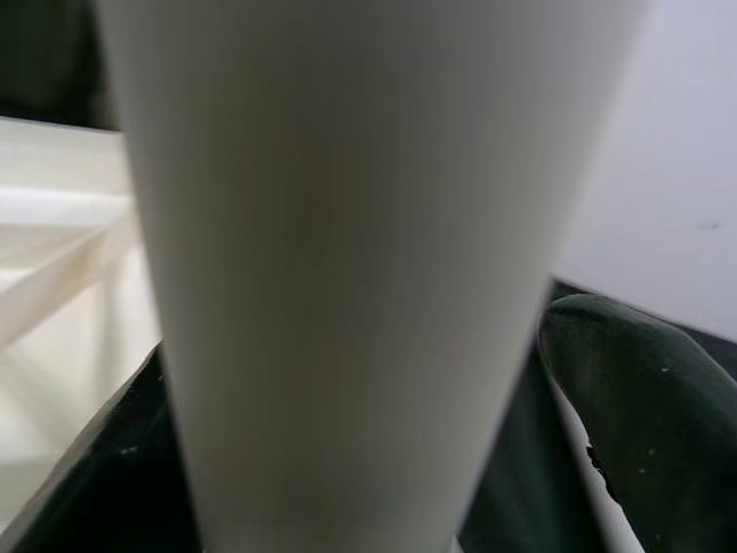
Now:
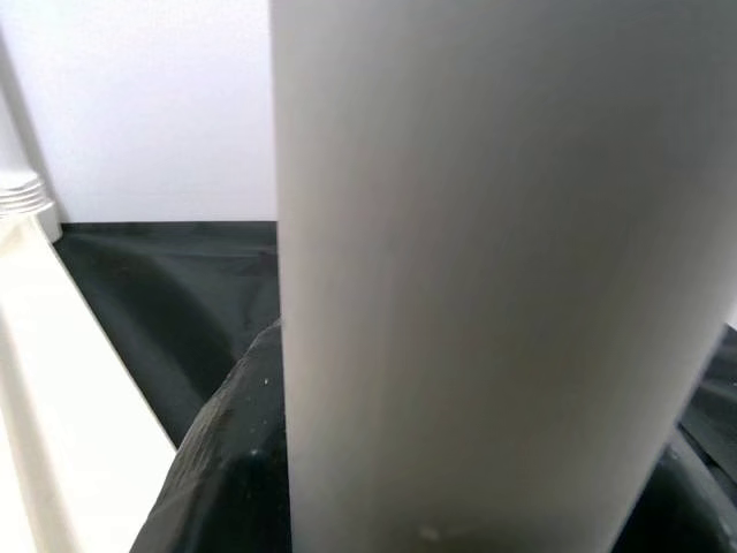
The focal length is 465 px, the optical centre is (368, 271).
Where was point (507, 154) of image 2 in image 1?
out of view
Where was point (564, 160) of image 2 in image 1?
out of view
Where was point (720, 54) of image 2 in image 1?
out of view
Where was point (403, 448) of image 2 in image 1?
out of view
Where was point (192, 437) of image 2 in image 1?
on the gripper
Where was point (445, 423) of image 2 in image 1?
out of view
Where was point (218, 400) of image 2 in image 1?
on the gripper
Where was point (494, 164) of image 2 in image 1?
out of view
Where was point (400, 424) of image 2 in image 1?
out of view
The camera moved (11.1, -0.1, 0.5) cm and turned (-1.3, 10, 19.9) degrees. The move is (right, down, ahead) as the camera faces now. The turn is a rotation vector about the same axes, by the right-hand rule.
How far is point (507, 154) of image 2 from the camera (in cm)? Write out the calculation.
Same point in image 1: out of view, so can't triangulate
Depth ~ 4.7 cm
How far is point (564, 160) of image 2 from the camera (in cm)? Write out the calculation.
Same point in image 1: out of view, so can't triangulate
Depth ~ 4.7 cm
